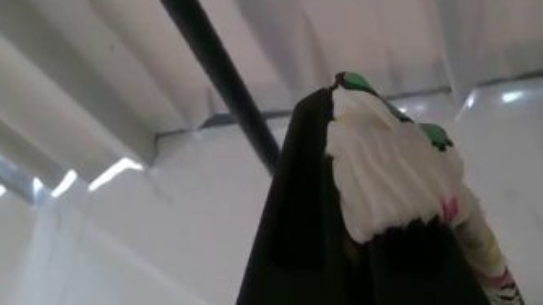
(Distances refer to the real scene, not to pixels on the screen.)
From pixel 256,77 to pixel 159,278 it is 589 mm.
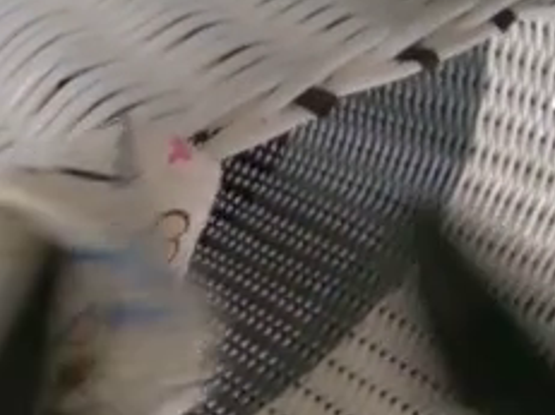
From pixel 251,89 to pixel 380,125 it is 457 mm.
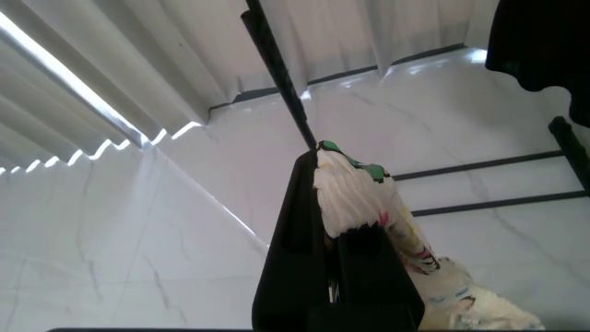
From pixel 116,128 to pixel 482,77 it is 1759 mm.
